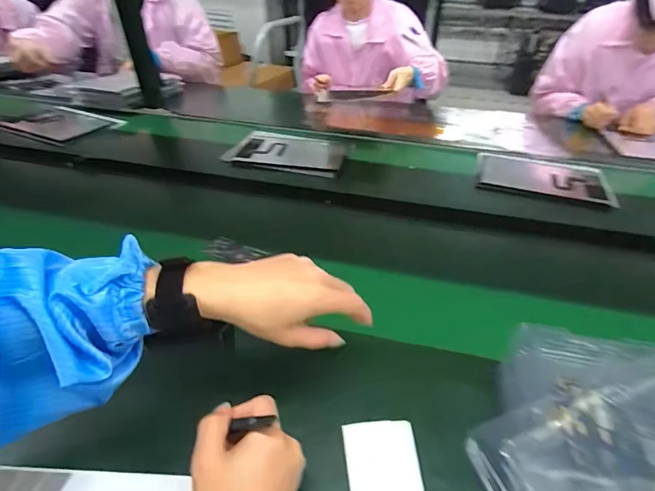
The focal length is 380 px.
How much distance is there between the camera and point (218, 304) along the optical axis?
301 millimetres

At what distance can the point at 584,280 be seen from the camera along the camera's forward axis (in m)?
0.70

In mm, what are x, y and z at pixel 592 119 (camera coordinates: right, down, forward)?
(760, -361, 1080)

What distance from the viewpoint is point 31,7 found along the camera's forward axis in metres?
1.75

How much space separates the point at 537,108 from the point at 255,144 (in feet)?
3.15

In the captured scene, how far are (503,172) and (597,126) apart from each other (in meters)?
0.50

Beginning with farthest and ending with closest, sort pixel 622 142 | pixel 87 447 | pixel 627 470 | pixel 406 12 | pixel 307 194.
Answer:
pixel 406 12 > pixel 622 142 > pixel 307 194 > pixel 87 447 > pixel 627 470

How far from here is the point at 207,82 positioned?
1544 millimetres

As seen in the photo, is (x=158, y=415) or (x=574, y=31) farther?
(x=574, y=31)

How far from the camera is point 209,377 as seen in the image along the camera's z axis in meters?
0.45

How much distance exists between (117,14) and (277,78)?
84.9cm

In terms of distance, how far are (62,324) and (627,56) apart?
4.886 ft

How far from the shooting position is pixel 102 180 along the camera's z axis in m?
0.85

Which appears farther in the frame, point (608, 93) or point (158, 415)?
point (608, 93)

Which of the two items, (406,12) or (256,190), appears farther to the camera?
(406,12)

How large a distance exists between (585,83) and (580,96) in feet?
0.15

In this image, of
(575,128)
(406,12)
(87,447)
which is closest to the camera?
(87,447)

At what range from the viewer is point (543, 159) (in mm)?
886

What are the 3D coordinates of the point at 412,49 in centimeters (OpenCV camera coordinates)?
(27.8, -63.7, 126.1)

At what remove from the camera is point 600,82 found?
118.3 centimetres

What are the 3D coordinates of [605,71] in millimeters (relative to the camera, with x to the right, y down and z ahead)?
(856, -534, 1161)

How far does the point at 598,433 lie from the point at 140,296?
1.232 feet

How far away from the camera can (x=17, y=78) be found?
1.42 meters
